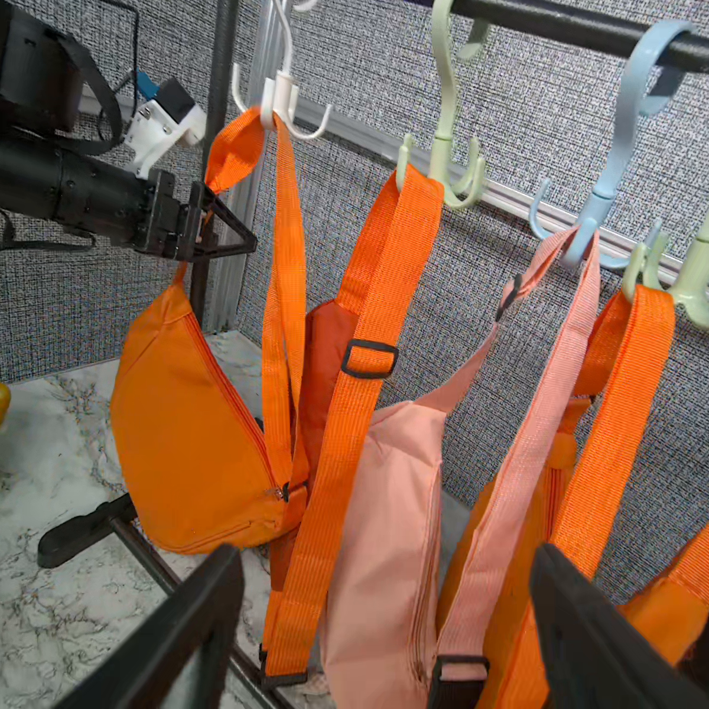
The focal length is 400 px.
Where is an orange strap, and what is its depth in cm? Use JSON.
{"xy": [413, 227], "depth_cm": 29.5}
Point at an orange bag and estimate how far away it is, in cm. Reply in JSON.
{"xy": [216, 478], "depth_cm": 43.6}
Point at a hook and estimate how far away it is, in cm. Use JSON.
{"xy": [637, 104], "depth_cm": 21.9}
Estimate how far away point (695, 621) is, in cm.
22.7
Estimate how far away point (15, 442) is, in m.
0.530
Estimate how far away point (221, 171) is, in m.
0.357
